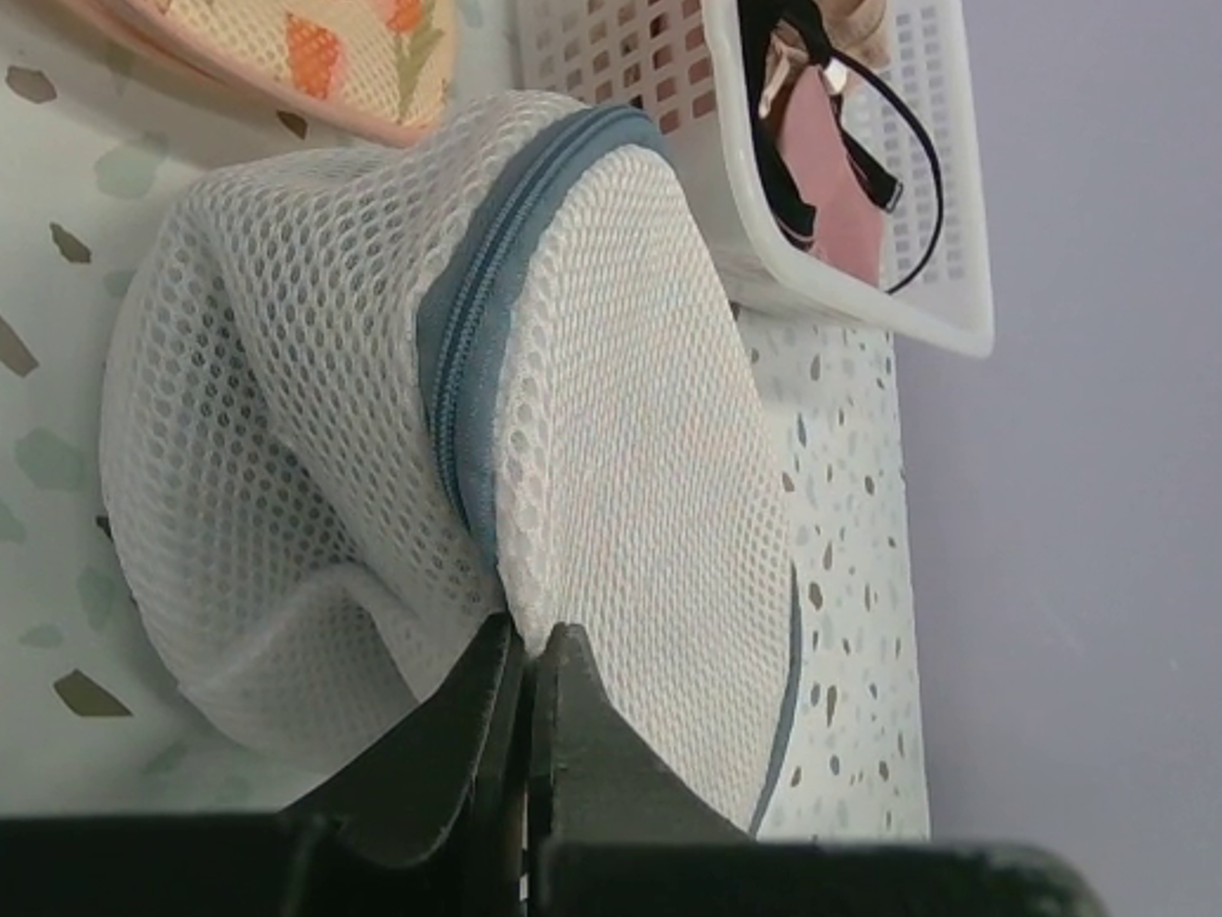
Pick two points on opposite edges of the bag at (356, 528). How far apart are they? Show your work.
True span ≈ 14.1 cm
Edges: (130, 587), (763, 423)
Apparent span = √((763 - 130)² + (587 - 423)²) = 654 px
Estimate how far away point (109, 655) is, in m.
0.205
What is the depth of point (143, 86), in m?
0.223
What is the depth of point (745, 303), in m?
0.490
